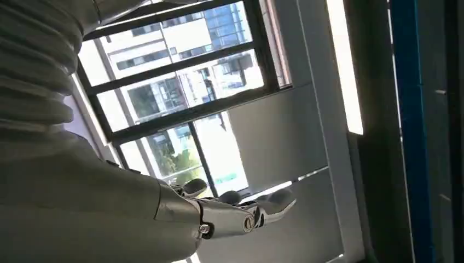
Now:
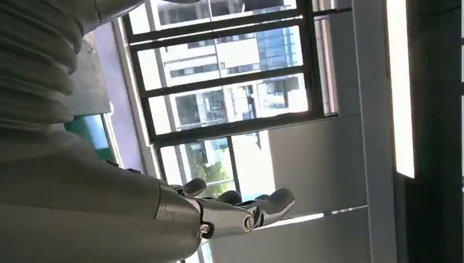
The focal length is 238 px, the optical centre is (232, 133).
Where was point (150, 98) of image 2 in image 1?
[98, 95]
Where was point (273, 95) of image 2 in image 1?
[230, 75]
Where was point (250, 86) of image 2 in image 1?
[205, 69]
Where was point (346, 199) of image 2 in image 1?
[308, 163]
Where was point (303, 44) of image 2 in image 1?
[250, 20]
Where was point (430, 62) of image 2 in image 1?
[366, 27]
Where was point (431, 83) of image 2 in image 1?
[369, 46]
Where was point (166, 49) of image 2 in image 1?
[108, 38]
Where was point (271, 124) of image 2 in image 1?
[231, 104]
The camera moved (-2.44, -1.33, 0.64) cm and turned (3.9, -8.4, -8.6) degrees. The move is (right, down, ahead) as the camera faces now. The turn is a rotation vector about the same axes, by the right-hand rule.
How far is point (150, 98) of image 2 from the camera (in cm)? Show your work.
Same point in image 1: (98, 95)
Lens distortion: small
Corrected for the turn = (98, 95) rotated by (-3.9, 8.4, 8.6) degrees = (147, 98)
Parallax in x = 147 - 150 = -3 px, too small to triangulate
Depth ≈ 256.3 cm
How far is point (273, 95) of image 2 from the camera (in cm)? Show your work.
Same point in image 1: (230, 75)
Lens distortion: small
Corrected for the turn = (230, 75) rotated by (-3.9, 8.4, 8.6) degrees = (272, 94)
Parallax in x = 272 - 273 = -1 px, too small to triangulate
Depth ≈ 254.6 cm
